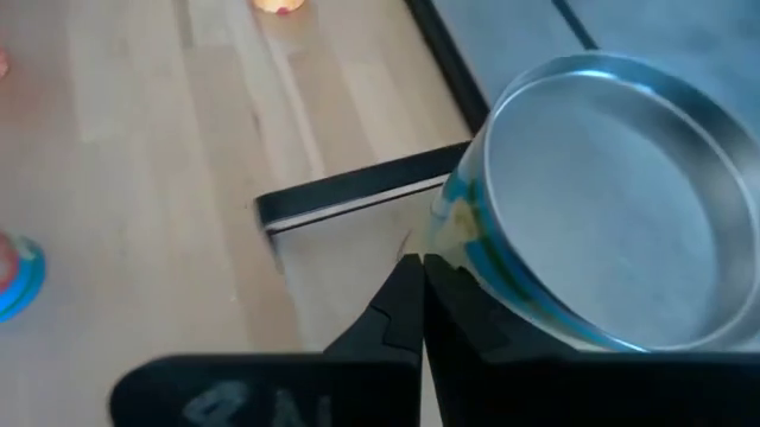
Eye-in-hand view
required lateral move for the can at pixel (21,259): left
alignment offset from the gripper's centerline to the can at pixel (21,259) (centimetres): 25.5 to the left, 6.7 down
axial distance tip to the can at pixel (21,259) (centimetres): 13.7
